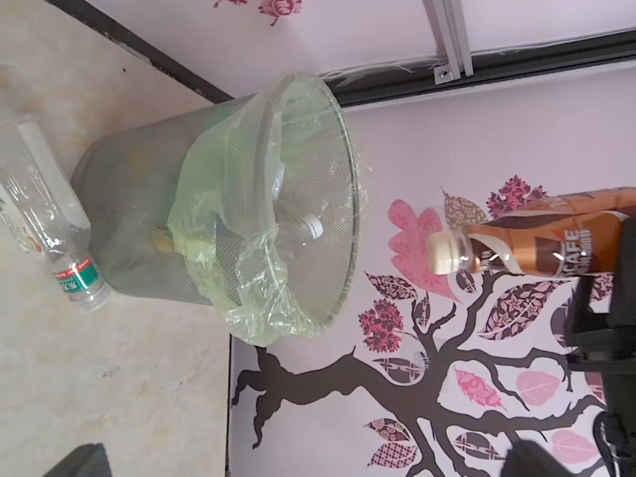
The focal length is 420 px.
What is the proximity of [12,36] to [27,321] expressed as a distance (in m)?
0.286

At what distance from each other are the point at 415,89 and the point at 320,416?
570 mm

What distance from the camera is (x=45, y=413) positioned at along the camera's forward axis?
1.499ft

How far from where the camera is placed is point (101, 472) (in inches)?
3.65

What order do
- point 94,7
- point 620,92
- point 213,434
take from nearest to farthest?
point 94,7
point 620,92
point 213,434

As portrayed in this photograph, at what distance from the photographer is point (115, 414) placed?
1.782ft

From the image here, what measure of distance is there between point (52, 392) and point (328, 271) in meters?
0.351

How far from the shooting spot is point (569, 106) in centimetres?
65.6

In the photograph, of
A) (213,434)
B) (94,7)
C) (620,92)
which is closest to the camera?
(94,7)

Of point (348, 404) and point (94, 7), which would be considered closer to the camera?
point (94, 7)

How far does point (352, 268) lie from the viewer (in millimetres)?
566

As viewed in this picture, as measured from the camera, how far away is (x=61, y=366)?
477 mm

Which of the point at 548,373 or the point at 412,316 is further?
the point at 412,316

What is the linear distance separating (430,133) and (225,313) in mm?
513

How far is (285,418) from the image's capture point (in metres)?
0.801

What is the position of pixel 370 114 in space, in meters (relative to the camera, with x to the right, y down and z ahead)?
(0.098, -0.219, 0.786)

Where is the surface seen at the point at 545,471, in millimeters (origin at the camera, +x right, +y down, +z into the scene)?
(44, 42, 84)

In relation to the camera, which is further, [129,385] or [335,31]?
[335,31]

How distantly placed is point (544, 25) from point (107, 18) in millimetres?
617

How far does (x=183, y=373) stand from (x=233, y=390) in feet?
0.707

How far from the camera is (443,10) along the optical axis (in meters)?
0.513

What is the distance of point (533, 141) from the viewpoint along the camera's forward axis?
67.2 cm

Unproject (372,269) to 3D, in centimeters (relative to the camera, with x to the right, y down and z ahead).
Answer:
(9.6, 5.0, 75.7)
